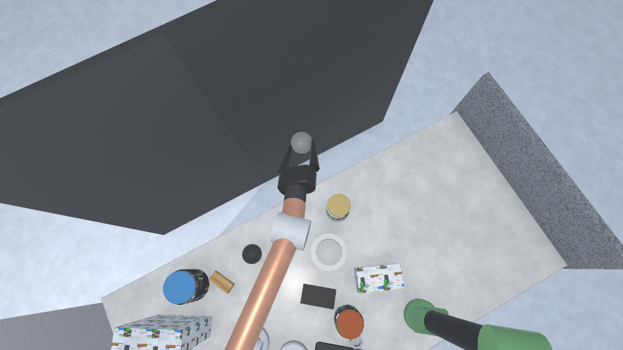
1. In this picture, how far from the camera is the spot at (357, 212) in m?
1.03 m
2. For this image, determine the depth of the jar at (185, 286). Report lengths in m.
0.88 m
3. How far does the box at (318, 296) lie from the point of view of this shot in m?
0.95 m
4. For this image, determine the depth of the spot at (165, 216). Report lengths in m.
1.47 m
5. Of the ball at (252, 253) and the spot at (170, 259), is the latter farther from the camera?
yes
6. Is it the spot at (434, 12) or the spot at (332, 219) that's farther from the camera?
the spot at (434, 12)
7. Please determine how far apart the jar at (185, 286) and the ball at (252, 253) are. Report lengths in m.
0.19 m
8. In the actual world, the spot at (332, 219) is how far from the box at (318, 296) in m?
0.22 m
